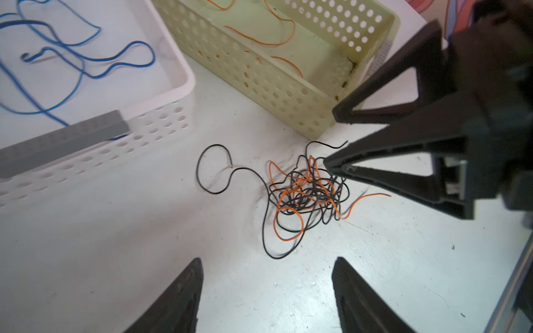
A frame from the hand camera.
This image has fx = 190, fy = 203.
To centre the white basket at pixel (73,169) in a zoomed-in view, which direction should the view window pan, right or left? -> left
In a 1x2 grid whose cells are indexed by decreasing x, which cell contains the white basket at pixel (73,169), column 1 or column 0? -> column 1
